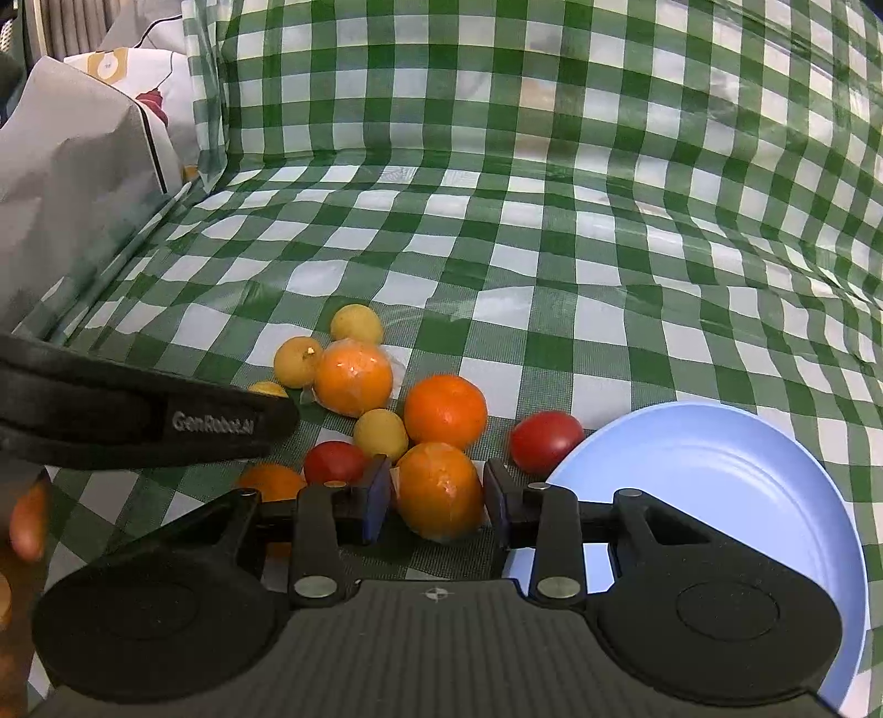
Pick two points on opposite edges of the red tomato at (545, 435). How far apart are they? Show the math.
True size ≈ 3.2 cm
Opposite edges: (516, 466), (567, 414)
Size in pixels = √((567 - 516)² + (466 - 414)²) = 73 px
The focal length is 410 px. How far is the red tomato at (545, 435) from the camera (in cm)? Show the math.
Distance = focal length · true size / size in pixels = 410 · 3.2 / 73 = 18.0 cm
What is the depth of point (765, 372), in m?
0.211
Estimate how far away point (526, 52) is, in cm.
28.8
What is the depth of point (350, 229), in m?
0.306
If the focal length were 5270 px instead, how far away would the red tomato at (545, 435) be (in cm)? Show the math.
Distance = focal length · true size / size in pixels = 5270 · 3.2 / 73 = 231.0 cm
